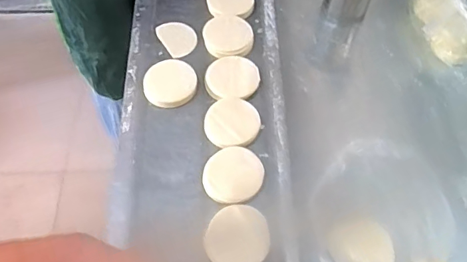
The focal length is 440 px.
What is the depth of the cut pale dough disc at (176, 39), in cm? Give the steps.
Edges: (157, 37), (197, 37)
Real size ≈ 7.4 cm
Size in the image = 197 - 157 = 40 px
Distance from the camera = focal length × real size / size in the image = 440 × 7.4 / 40 = 81.4 cm
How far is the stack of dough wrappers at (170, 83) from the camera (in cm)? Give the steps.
Edges: (142, 83), (197, 83)
Real size ≈ 9.1 cm
Size in the image = 197 - 142 = 55 px
Distance from the camera = focal length × real size / size in the image = 440 × 9.1 / 55 = 72.8 cm
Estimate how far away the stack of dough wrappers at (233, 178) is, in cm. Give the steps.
Edges: (202, 175), (264, 175)
Real size ≈ 9.2 cm
Size in the image = 264 - 202 = 62 px
Distance from the camera = focal length × real size / size in the image = 440 × 9.2 / 62 = 65.3 cm
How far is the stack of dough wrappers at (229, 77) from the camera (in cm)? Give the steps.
Edges: (204, 78), (260, 78)
Real size ≈ 9.4 cm
Size in the image = 260 - 204 = 56 px
Distance from the camera = focal length × real size / size in the image = 440 × 9.4 / 56 = 73.9 cm
